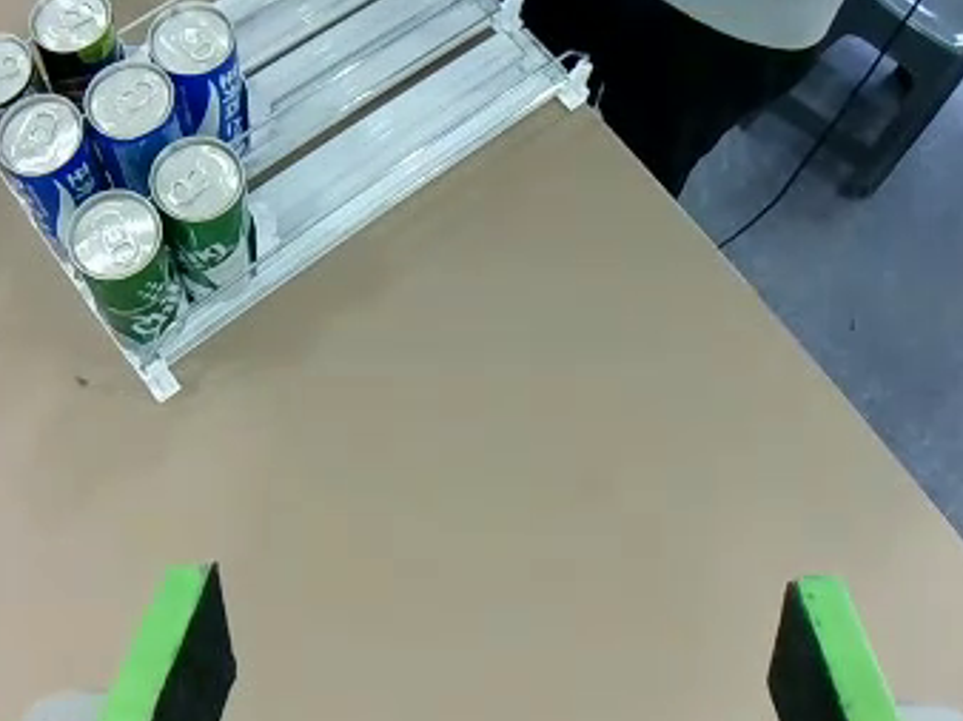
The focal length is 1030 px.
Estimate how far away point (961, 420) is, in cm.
171.6
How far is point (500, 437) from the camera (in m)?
0.658
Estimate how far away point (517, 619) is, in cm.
62.2
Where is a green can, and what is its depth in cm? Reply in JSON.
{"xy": [195, 178], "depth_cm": 53.8}
